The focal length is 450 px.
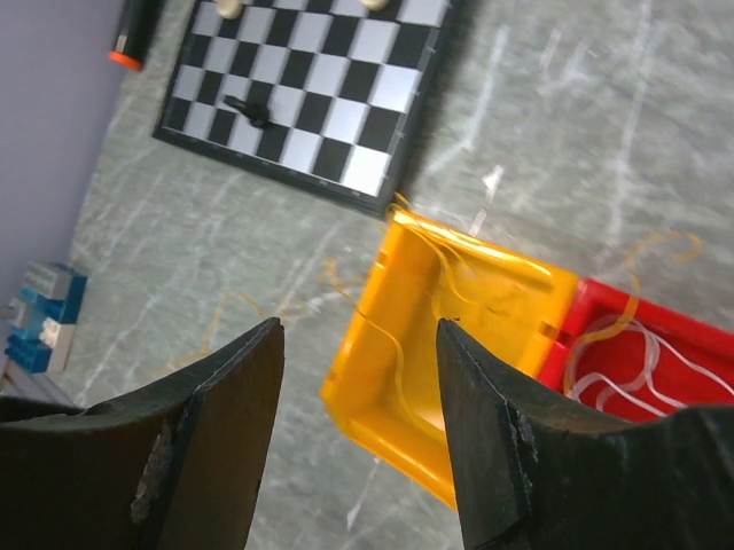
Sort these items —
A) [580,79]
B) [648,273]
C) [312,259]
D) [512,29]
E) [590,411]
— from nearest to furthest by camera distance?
[590,411] < [648,273] < [580,79] < [512,29] < [312,259]

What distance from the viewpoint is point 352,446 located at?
0.384 m

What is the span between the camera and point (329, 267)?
0.409 metres

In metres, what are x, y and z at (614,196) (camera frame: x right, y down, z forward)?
(0.165, -0.053, 0.310)

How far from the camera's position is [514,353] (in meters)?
0.329

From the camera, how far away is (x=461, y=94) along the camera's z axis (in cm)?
36.6

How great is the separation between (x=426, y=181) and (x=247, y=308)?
21.7 centimetres

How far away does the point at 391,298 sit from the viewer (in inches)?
12.21

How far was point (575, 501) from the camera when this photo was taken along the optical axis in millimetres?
53

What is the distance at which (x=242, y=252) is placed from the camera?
0.457 meters

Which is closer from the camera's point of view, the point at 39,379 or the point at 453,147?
the point at 453,147

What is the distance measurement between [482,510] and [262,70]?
44.7 centimetres

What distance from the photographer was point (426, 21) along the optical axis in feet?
1.191

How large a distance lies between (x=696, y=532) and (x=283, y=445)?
422 millimetres

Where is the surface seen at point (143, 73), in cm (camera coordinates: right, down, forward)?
(-28.7, -24.7, 55.4)

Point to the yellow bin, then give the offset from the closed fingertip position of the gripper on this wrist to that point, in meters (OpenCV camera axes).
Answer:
(368, 394), offset (0.000, 0.077, 0.201)

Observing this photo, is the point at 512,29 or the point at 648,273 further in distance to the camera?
the point at 512,29

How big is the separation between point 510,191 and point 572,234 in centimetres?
5.6
